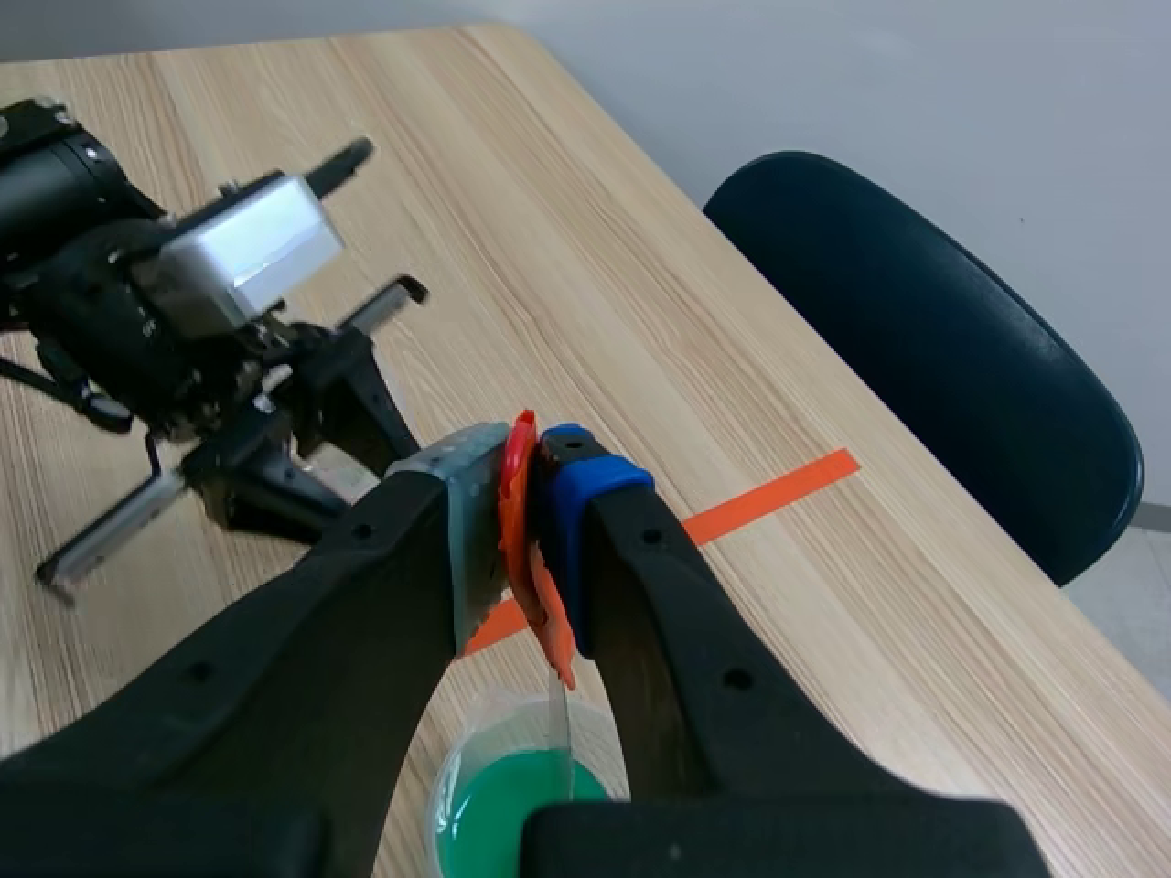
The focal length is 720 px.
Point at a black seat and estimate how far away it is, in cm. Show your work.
Pixel: (928, 328)
Edge pixels: (768, 155), (1122, 528)
Span in pixels = sqrt((1122 - 768)^2 + (528 - 155)^2) = 514 px
Actual span ≈ 40.9 cm
Depth = focal length * actual span / span in pixels = 720 * 40.9 / 514 = 57.3 cm
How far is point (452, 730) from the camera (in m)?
0.36
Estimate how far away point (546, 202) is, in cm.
63.9
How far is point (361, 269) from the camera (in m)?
0.55
